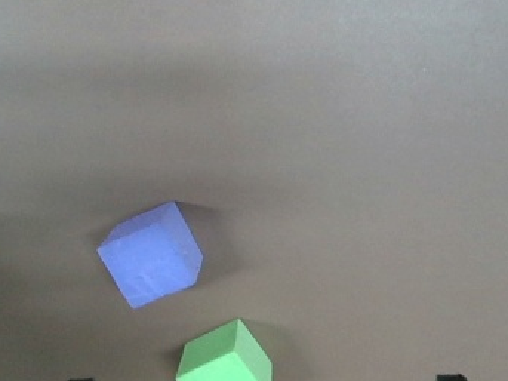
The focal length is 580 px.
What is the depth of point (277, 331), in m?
0.543
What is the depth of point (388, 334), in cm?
54.7
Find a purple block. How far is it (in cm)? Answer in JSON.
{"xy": [150, 254], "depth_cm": 45.8}
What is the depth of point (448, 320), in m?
0.545
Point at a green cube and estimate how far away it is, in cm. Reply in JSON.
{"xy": [222, 375], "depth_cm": 48.6}
